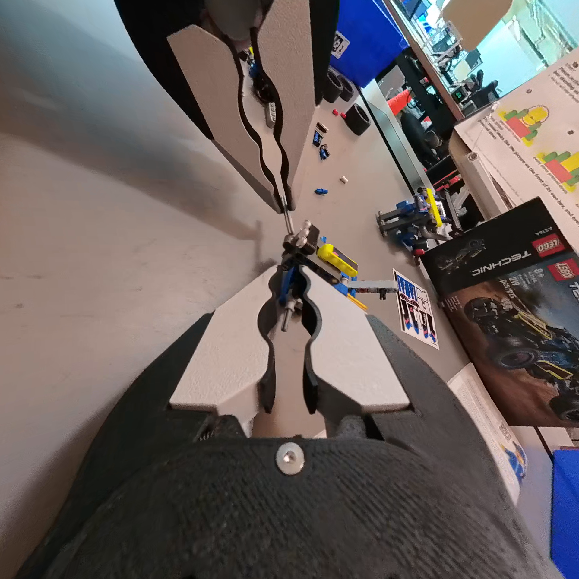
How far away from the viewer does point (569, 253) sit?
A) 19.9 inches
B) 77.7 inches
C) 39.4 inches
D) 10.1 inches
D)
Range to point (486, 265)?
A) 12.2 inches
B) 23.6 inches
A)
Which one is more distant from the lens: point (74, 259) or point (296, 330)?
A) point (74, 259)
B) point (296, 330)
B)
